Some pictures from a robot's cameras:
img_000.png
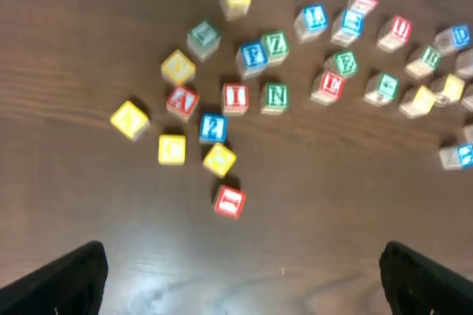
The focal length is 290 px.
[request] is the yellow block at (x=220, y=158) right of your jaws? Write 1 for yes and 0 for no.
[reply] 0
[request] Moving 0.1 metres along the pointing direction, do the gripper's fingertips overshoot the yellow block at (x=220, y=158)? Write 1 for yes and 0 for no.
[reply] 0
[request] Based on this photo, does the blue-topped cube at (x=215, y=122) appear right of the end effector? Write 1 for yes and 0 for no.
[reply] 0
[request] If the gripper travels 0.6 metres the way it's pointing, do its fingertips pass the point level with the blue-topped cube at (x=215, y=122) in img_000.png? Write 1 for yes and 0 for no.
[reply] 1
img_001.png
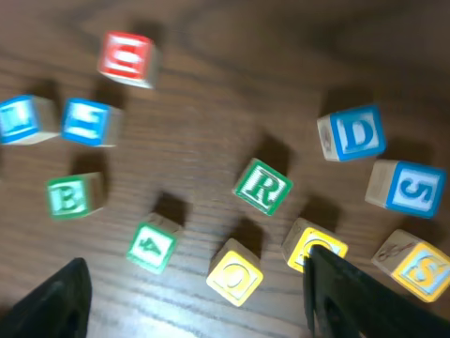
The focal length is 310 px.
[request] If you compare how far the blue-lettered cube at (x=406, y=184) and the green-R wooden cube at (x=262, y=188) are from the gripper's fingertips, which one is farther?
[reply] the blue-lettered cube
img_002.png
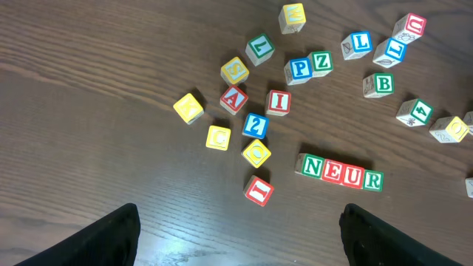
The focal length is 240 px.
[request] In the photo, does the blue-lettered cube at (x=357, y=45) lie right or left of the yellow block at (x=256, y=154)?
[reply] right
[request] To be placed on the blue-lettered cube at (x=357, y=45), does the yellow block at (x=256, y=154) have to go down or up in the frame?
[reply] up
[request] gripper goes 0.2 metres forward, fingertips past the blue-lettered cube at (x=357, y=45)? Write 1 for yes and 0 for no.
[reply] 0
